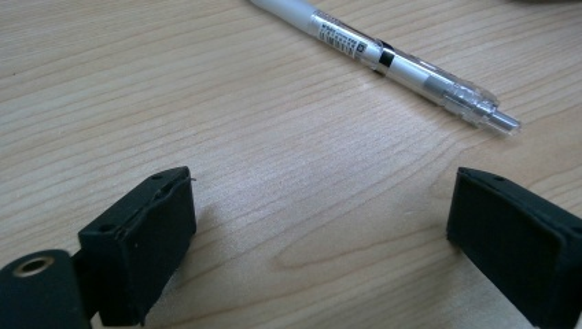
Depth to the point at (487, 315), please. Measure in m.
About 0.088 metres.
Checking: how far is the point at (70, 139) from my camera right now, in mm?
That's 117 millimetres.
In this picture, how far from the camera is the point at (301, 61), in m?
Maybe 0.136 metres.
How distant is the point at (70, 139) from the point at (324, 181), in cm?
My estimate is 10.1 centimetres.
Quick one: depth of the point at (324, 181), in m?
Approximately 0.108 metres.
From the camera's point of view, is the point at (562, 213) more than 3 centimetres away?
yep
